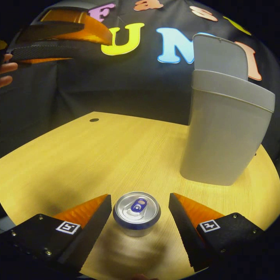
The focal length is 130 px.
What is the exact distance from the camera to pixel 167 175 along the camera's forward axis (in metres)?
0.313

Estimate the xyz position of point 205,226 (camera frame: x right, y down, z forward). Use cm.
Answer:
(4.8, 7.1, 5.9)

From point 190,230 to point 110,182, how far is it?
253 mm

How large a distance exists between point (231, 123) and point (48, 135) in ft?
2.274

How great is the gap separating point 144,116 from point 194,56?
45.3cm

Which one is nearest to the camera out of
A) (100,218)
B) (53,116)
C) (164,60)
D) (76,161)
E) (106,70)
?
(100,218)

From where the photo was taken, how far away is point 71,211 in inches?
3.47

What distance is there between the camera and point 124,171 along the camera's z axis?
0.325 metres

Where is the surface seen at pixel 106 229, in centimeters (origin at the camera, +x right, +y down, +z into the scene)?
(-6.7, 19.6, 17.4)

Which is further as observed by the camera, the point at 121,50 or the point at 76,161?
the point at 121,50

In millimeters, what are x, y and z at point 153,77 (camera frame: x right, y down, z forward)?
(69, -361, 556)

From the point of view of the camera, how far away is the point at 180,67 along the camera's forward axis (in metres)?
0.488

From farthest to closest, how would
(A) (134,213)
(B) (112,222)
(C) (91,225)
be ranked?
(B) (112,222) → (A) (134,213) → (C) (91,225)

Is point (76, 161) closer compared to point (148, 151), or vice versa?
point (76, 161)

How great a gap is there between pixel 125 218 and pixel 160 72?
652mm

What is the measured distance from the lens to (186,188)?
27.1 cm

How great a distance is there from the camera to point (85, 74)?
0.646 m

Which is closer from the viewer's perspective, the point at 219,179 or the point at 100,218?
the point at 100,218

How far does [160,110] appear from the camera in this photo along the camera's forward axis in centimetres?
63.8

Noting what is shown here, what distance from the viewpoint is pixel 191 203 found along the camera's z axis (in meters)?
0.110

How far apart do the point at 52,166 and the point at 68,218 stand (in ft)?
1.067

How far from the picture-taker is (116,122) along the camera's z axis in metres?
0.612

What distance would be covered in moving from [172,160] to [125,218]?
0.926 ft
